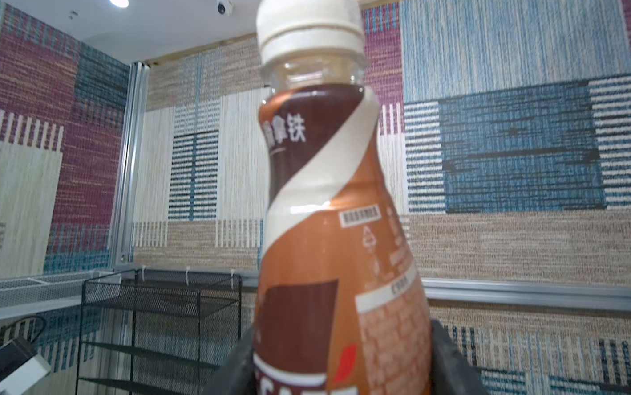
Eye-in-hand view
For the spot at pixel [246, 72] and the spot at pixel [570, 354], which is farther from the camera?
The spot at pixel [246, 72]
So how far away from us is the spot at pixel [43, 349] in this picture?
765 millimetres
How long would a straight line from the spot at pixel [273, 198] to the spot at pixel [246, 72] be?
758 millimetres
how far away is the spot at pixel [43, 349] from the spot at pixel [68, 210]
286 millimetres
How much distance separates the camera from the spot at pixel [68, 210]?
800 millimetres
Now determine: the spot at pixel [569, 357] or the spot at pixel [273, 198], which is farther from the camera?
The spot at pixel [569, 357]
How far away from the viewer does the spot at pixel [517, 74] sit?
510 millimetres
